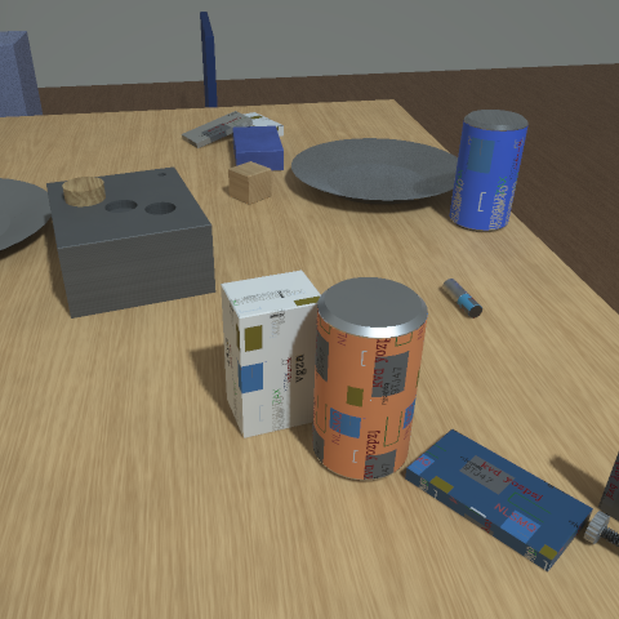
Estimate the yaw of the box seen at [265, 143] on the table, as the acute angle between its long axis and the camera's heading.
Approx. 9 deg.
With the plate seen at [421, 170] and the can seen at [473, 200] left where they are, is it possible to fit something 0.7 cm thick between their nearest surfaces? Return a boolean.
True
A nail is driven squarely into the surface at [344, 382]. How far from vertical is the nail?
Approx. 90 deg.
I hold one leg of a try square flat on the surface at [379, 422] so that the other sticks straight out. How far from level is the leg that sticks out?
Approx. 0 deg.
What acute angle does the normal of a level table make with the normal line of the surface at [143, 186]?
Approx. 0 deg.
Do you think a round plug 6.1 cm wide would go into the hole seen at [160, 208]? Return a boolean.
False
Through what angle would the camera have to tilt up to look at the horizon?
Approx. 32 deg.
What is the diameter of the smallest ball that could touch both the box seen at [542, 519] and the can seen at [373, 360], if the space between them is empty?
Approx. 0.6 cm.
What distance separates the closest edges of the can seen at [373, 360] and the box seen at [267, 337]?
Approx. 0.5 cm.
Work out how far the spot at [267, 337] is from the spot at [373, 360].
Approx. 8.0 cm.
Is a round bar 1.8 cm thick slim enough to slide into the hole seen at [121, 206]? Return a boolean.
True
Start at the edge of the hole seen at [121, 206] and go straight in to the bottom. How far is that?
Approx. 0.9 cm.
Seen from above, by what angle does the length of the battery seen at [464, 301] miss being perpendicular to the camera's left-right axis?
Approx. 19 deg.
